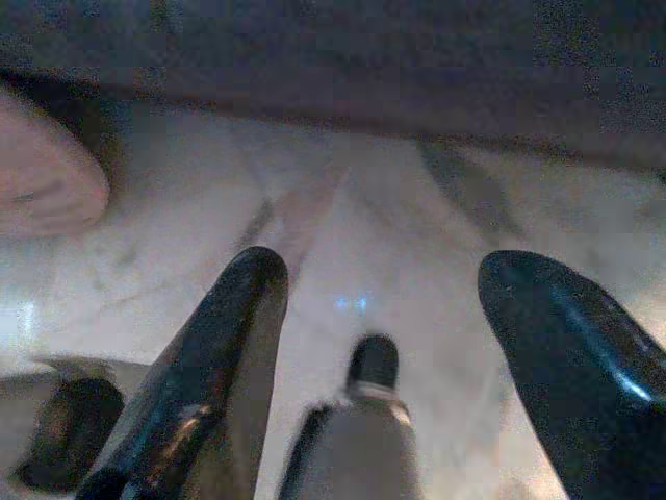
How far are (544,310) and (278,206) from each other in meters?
0.62

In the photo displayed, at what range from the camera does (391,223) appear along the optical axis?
2.138 ft

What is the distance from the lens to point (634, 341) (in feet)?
0.20

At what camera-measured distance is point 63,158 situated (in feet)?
1.77

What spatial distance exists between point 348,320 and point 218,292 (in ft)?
1.90

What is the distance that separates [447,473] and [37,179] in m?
0.68

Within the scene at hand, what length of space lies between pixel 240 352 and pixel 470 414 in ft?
2.02

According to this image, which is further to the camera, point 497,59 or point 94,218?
point 94,218

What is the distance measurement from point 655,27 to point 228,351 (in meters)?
0.30

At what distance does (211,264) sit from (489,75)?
1.686ft

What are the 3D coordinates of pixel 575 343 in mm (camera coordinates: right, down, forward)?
(38, 15, 65)

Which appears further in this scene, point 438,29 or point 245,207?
point 245,207

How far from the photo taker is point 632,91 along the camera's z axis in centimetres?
27.6

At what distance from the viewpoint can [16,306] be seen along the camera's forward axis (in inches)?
27.73

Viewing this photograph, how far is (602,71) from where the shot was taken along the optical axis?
26.7 cm

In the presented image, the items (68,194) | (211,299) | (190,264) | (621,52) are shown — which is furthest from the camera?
(190,264)

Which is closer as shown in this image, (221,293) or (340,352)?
(221,293)

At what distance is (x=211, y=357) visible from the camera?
0.06m

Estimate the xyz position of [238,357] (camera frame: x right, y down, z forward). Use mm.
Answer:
(-14, 17, 62)

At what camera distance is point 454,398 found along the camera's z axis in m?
0.60

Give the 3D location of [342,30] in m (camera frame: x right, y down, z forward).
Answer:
(0.008, -0.145, 0.281)

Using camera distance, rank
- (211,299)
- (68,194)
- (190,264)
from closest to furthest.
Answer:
1. (211,299)
2. (68,194)
3. (190,264)

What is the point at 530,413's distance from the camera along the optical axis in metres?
0.08
